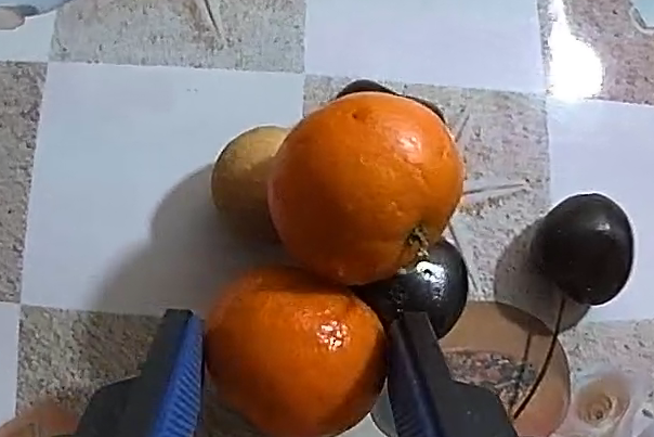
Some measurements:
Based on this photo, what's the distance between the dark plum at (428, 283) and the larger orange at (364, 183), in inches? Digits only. 1.4
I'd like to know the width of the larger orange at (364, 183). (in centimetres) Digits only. 3.5
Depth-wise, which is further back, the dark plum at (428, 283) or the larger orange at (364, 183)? dark plum
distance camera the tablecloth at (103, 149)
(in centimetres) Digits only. 15.6
